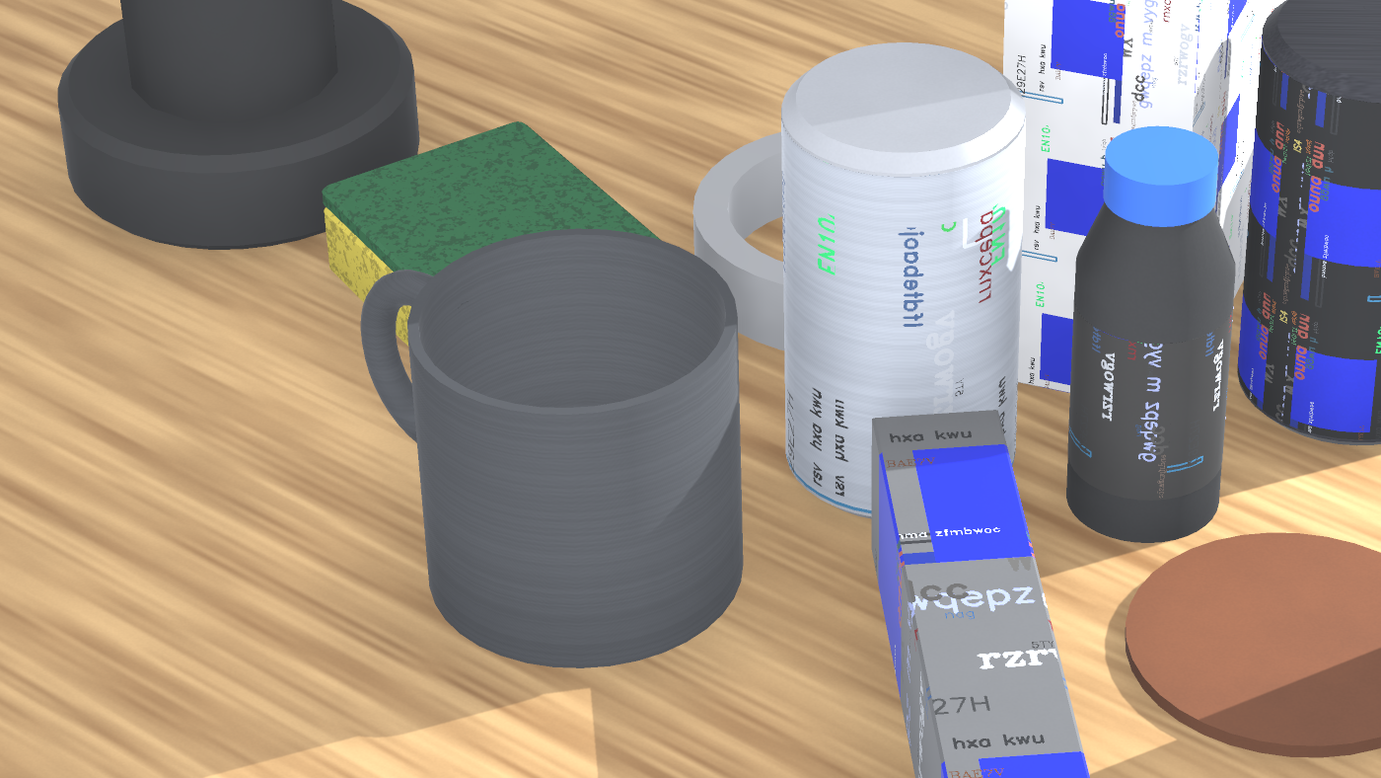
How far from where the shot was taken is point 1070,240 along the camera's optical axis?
1049 mm

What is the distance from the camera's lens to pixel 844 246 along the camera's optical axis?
979mm

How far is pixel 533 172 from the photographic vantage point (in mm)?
1131

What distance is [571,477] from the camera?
945mm

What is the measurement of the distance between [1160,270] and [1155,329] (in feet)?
0.056

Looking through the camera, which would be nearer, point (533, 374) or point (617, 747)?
point (617, 747)

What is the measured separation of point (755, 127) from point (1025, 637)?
334 millimetres

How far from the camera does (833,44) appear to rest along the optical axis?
1251mm

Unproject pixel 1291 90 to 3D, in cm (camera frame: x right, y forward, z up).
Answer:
(16.4, 99.8, 8.2)

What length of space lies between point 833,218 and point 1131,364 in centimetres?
9.1

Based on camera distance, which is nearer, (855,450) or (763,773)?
(763,773)

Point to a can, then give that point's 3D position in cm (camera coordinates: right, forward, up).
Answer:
(897, 253), at (5.5, 97.4, 3.6)

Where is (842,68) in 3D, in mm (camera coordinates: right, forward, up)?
(42, 997, 87)

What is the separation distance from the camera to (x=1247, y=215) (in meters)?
1.111

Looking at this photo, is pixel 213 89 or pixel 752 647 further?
pixel 213 89

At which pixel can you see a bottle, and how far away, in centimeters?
(1151, 343), 98.2 centimeters

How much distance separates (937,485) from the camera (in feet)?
3.176

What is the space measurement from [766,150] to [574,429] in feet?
0.776

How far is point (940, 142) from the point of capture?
96.5cm
